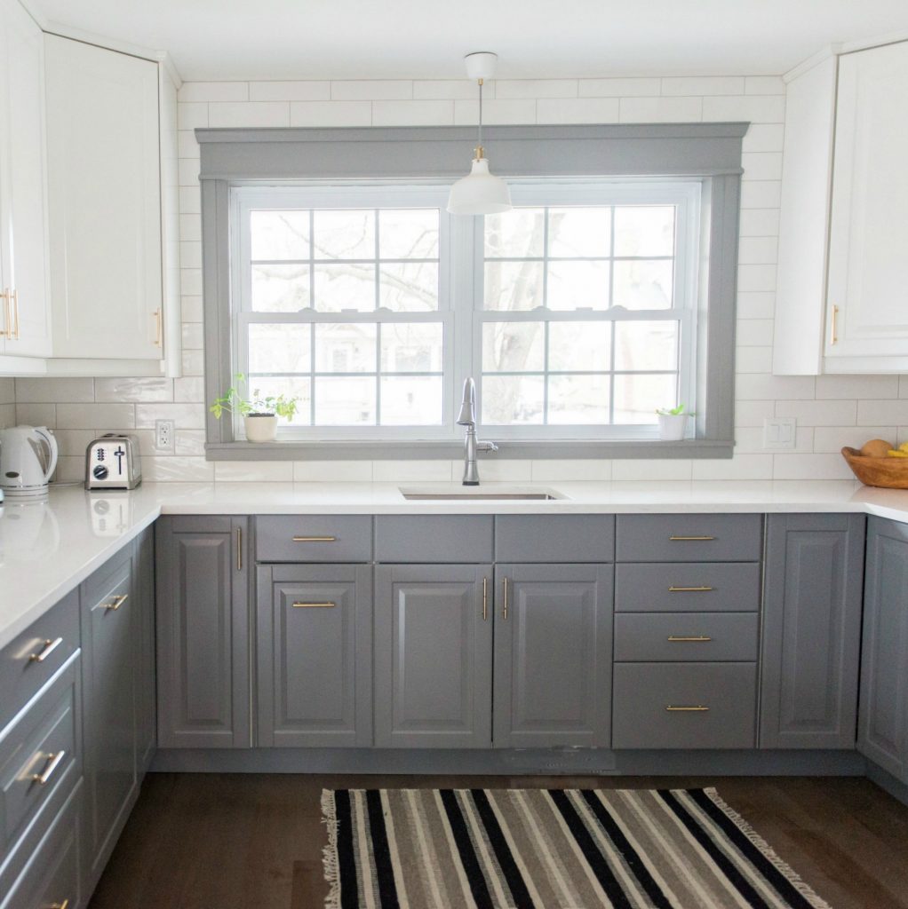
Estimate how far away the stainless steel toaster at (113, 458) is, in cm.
293.8
